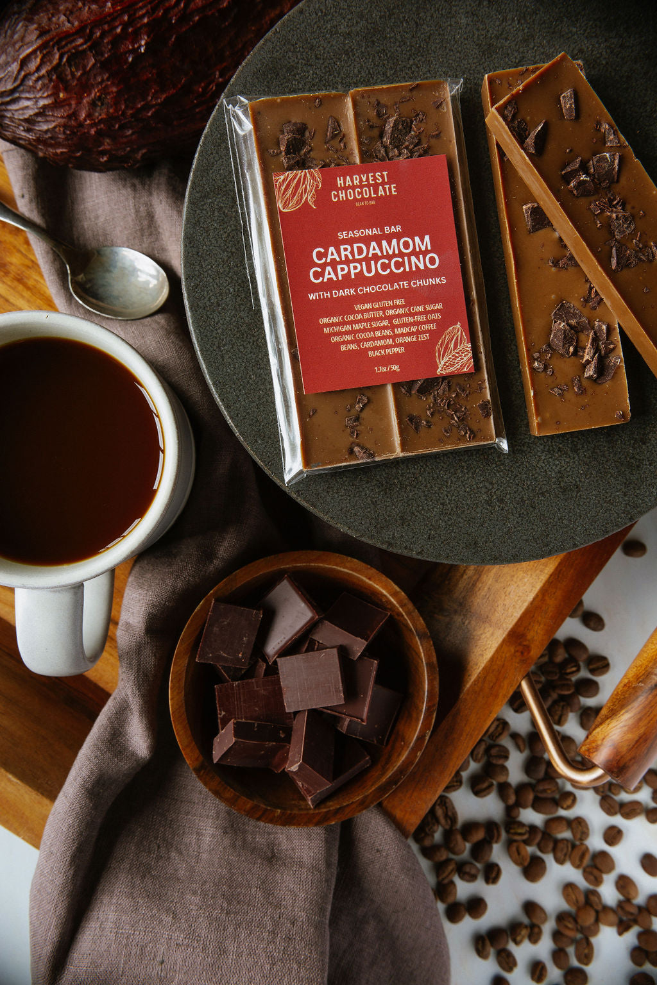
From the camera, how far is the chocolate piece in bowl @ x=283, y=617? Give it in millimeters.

The chocolate piece in bowl @ x=283, y=617 sits about 344 mm away.

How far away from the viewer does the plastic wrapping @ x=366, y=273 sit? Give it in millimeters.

I'd say 291 mm.

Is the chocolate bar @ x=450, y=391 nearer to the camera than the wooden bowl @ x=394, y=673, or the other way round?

Closer: the chocolate bar

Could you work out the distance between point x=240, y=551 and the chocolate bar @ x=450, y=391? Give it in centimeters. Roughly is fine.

Roughly 13 cm.

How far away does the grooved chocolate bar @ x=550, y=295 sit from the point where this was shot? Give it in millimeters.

295 mm from the camera.

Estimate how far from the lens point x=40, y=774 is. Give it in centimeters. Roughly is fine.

That's 38 cm.

